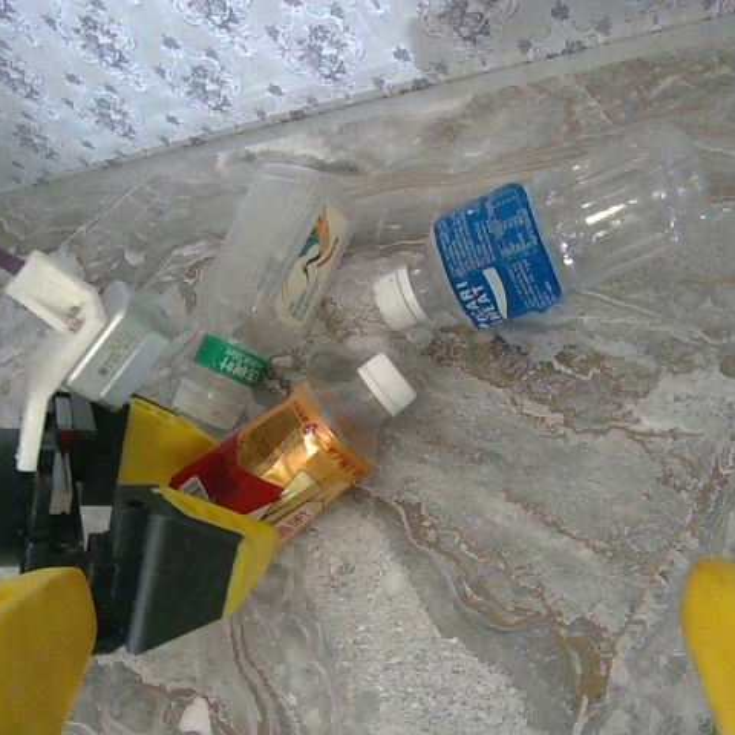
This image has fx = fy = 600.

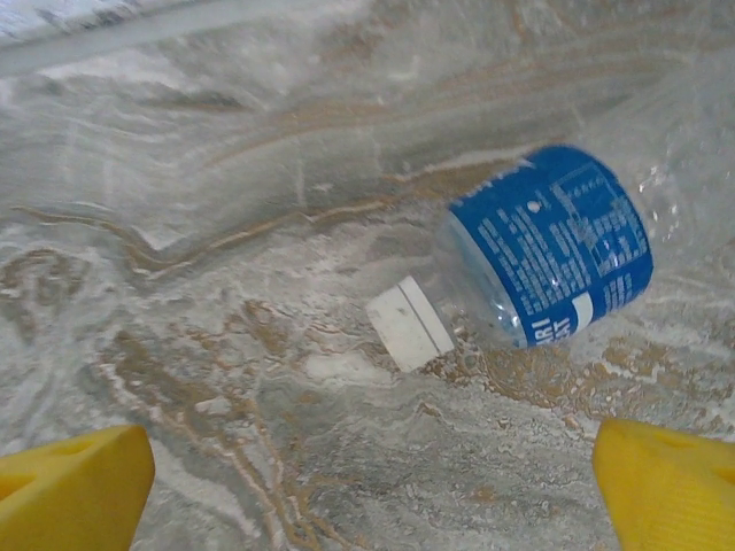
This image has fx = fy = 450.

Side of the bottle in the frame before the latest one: right.
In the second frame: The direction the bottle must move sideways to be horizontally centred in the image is left.
